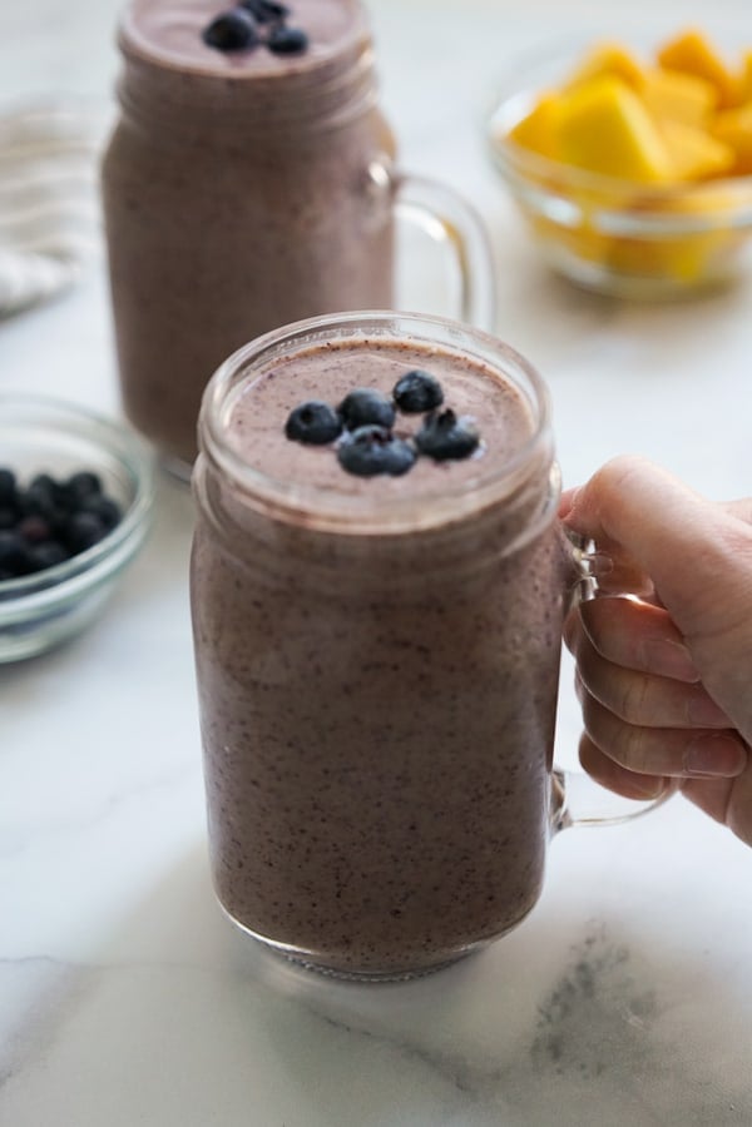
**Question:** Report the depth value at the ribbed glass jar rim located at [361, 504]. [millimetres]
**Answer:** Around 468 millimetres.

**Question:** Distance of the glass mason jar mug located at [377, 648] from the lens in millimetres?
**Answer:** Around 479 millimetres.

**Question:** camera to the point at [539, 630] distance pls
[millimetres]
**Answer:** Around 499 millimetres.

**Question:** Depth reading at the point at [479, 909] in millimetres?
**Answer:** Around 532 millimetres.

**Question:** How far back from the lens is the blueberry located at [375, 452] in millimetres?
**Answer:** Around 483 millimetres.

